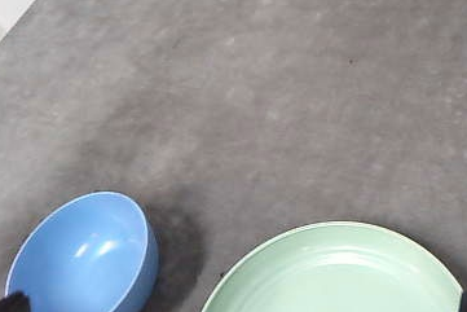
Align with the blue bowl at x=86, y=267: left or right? I'm going with left.
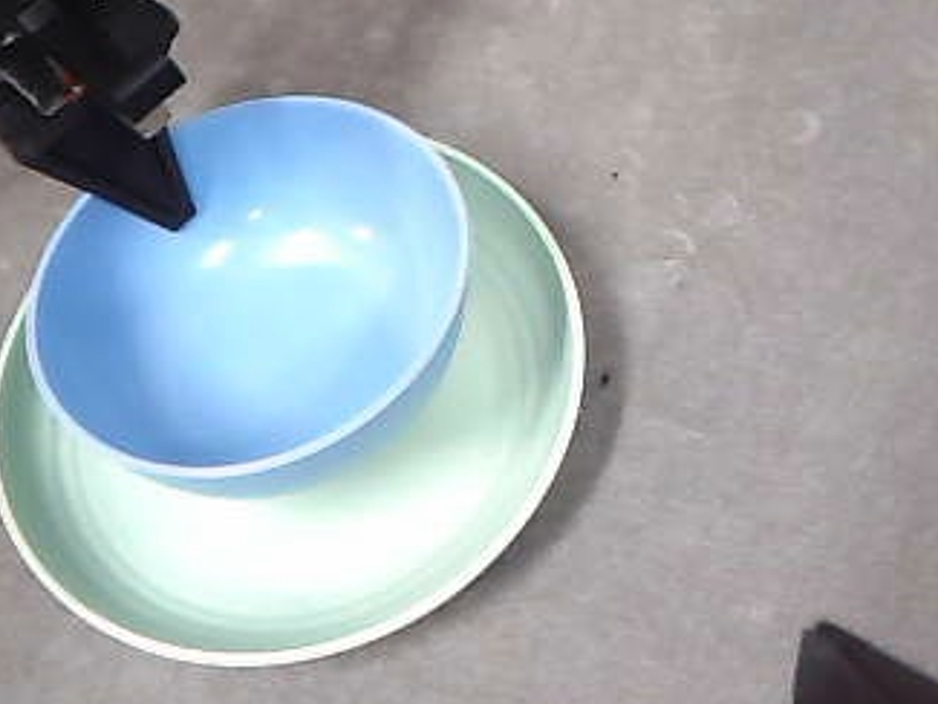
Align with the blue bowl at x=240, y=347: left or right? I'm going with left.
